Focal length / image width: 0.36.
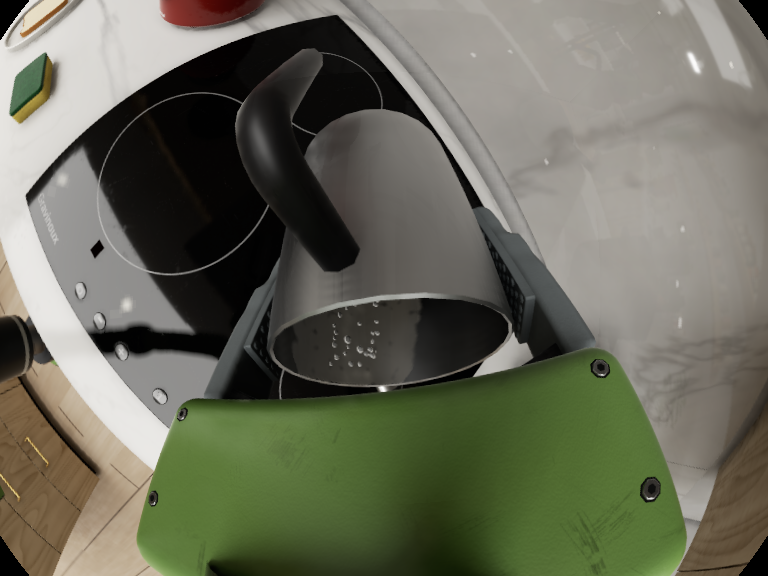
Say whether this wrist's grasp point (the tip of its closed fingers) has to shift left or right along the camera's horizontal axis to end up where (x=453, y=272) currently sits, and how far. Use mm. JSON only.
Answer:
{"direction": "right", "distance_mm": 18}

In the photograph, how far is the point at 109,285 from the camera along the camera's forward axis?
6.87 inches

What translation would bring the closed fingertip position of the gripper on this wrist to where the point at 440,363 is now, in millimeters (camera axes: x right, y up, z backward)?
(29, -62, 9)

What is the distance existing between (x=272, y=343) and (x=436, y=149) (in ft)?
0.362

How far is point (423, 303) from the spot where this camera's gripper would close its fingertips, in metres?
0.041

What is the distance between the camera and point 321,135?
0.127m

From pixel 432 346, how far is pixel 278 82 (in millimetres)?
132

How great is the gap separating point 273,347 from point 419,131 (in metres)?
0.118

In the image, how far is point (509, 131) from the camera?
309 mm

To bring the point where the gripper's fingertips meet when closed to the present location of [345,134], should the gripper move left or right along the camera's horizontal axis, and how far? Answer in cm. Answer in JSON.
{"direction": "left", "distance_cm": 1.8}

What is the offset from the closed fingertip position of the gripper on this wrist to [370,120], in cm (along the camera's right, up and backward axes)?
(-0.7, 5.8, 2.8)

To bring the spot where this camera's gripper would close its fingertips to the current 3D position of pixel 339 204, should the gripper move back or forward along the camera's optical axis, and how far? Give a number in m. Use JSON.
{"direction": "back", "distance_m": 0.061}

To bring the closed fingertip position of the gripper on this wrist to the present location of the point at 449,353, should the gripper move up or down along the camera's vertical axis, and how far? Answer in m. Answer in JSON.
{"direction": "down", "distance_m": 0.057}

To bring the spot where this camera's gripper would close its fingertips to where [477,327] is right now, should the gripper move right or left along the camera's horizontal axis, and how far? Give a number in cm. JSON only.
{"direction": "right", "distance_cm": 4.3}

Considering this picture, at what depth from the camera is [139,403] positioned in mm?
188

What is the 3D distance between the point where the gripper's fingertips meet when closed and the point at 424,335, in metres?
0.054

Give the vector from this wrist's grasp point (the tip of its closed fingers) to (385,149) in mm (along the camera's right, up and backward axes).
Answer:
(0, 31, 45)

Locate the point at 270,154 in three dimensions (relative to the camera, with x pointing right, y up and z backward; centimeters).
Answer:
(-2.0, 2.4, -4.2)

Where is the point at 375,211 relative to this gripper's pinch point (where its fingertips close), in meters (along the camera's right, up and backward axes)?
(-0.003, -0.001, 0.066)

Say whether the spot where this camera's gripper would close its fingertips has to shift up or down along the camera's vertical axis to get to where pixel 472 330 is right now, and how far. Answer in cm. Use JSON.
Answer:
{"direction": "down", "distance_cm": 4.4}
